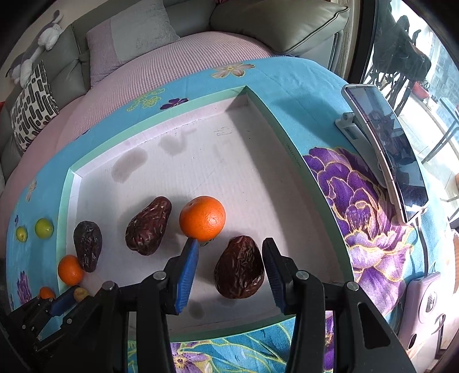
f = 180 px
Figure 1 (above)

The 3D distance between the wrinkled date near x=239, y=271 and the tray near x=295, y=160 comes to 4 inches.
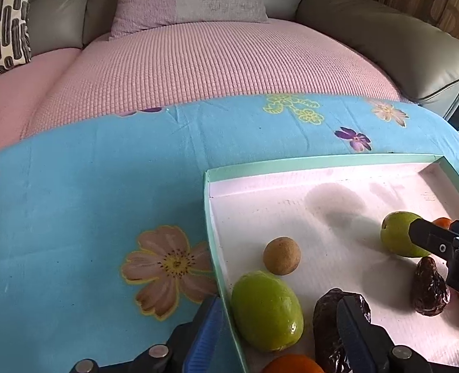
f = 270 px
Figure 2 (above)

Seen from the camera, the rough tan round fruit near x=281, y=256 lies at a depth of 7 inches.
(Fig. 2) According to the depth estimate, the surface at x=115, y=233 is 8 inches from the camera.
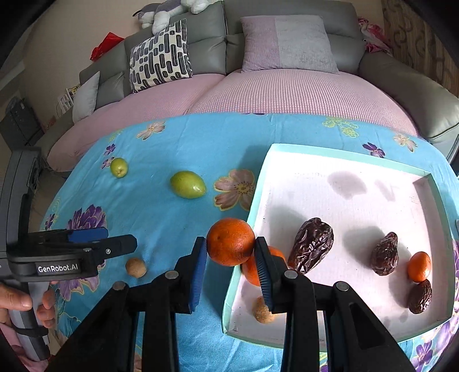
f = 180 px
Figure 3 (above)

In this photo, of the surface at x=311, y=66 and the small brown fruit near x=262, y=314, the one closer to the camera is the small brown fruit near x=262, y=314.
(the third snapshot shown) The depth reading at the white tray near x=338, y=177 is 8 inches.
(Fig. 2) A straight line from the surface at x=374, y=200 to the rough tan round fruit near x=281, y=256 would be 5 inches long.
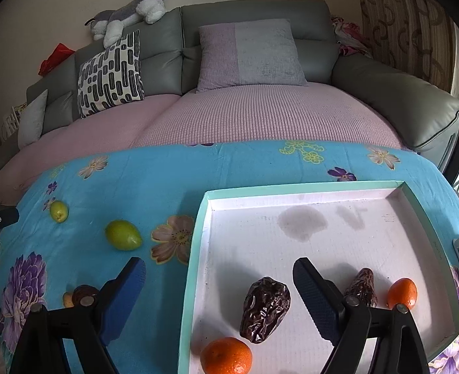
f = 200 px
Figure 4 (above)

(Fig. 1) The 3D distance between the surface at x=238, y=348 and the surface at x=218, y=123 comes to 9 inches.
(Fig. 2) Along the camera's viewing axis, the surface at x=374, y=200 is 9 inches out.
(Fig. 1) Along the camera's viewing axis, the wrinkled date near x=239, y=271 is 4 inches out.
